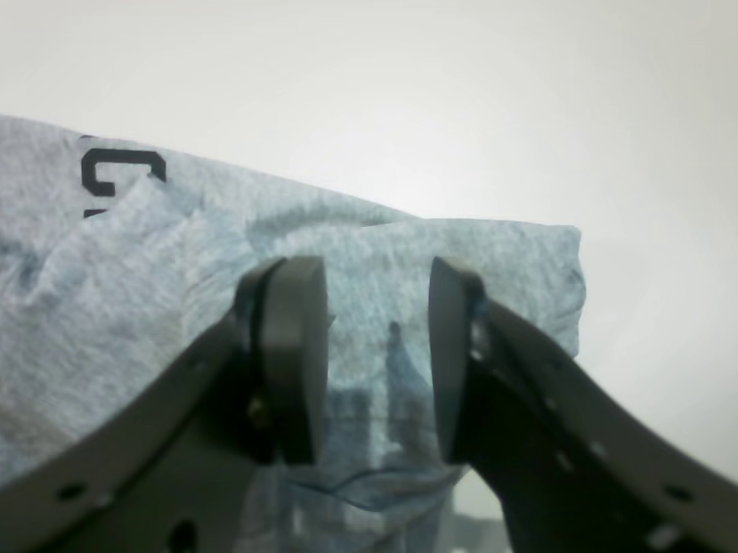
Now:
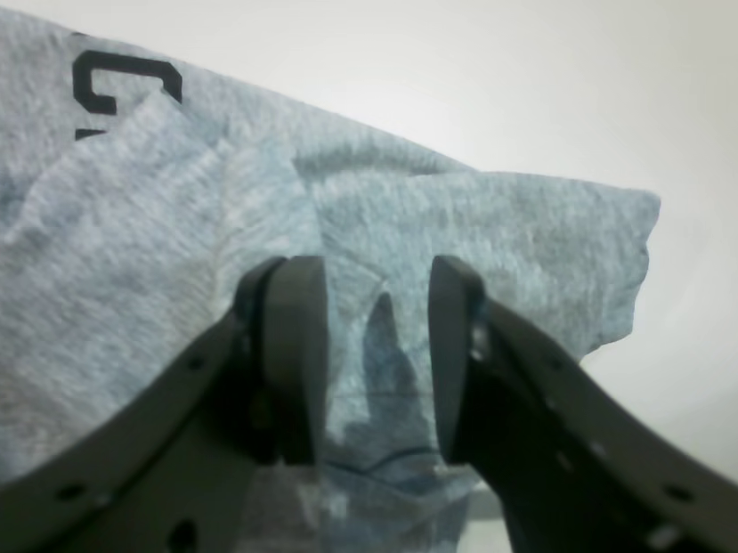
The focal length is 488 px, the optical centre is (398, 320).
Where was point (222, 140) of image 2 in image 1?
[196, 209]
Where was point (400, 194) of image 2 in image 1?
[346, 244]
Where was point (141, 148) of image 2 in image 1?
[130, 222]
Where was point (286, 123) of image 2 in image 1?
[248, 192]
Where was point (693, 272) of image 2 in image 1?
[639, 295]
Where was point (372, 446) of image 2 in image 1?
[336, 467]
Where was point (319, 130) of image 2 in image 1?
[276, 195]
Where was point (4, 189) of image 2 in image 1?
[27, 262]
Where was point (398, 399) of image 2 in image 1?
[357, 423]
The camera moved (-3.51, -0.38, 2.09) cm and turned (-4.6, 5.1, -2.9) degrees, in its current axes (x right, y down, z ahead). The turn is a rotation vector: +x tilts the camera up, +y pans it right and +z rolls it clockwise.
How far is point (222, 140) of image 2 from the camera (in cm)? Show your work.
Same point in image 1: (196, 209)
Lens distortion: small
Corrected for the turn = (196, 209) rotated by (4.6, -5.1, 2.9) degrees = (145, 149)
Shift in x = 145 - 222 = -77 px
Pixels from centre = 145 - 398 = -253 px
Depth = (focal length × move right - pixels from centre × move ahead) / shift = (488 × (-3.51) - (-253) × 2.09) / (-77) = (-1712.88 - (-528.77)) / (-77) = -1184.11 / (-77) = 15.4 cm
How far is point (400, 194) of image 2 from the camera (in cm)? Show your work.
Same point in image 1: (346, 244)
Lens distortion: small
Corrected for the turn = (346, 244) rotated by (4.6, -5.1, 2.9) degrees = (305, 198)
Shift in x = 305 - 400 = -95 px
Pixels from centre = 305 - 398 = -93 px
Depth = (focal length × move right - pixels from centre × move ahead) / shift = (488 × (-3.51) - (-93) × 2.09) / (-95) = (-1712.88 - (-194.37)) / (-95) = -1518.51 / (-95) = 16.0 cm
